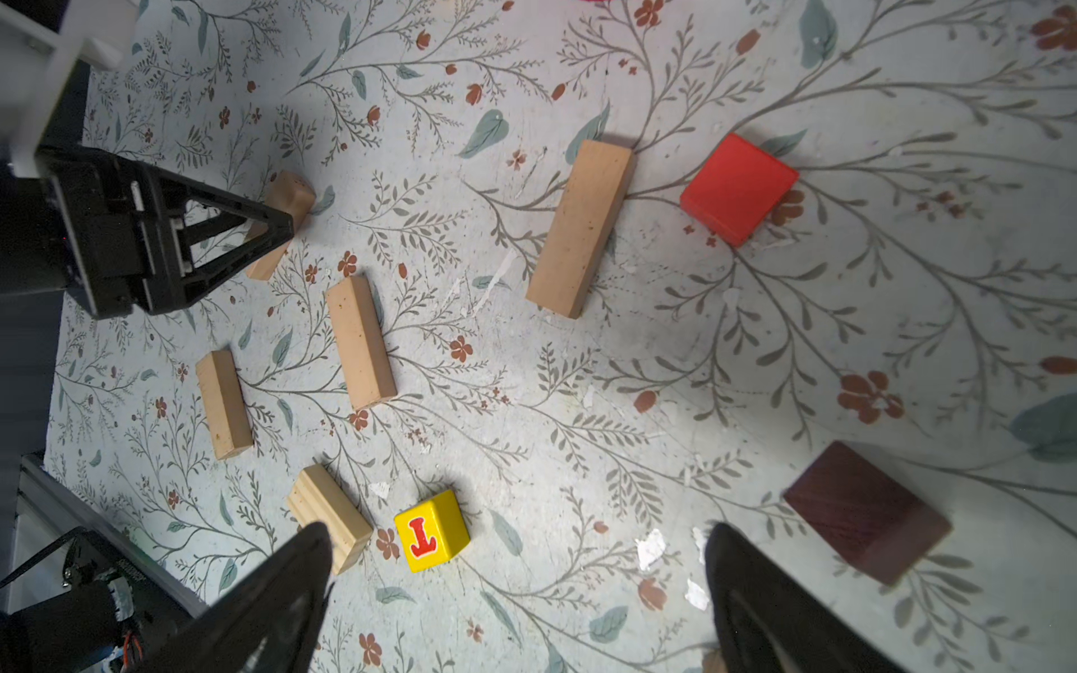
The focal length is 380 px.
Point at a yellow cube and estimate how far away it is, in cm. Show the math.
Position in the image: (432, 529)
Edges: (401, 543), (463, 520)
Apparent size = sqrt((463 - 401)^2 + (543 - 520)^2) = 66 px
Real size ≈ 3.4 cm
Distance from the camera = focal length * real size / apparent size = 380 * 3.4 / 66 = 19.6 cm
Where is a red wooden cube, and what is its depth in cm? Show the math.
Position in the image: (742, 183)
Edges: (705, 164), (768, 212)
Apparent size = sqrt((768 - 705)^2 + (212 - 164)^2) = 79 px
Real size ≈ 3.0 cm
Distance from the camera = focal length * real size / apparent size = 380 * 3.0 / 79 = 14.4 cm
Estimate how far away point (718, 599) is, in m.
0.090
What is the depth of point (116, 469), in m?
0.377
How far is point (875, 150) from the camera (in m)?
0.142
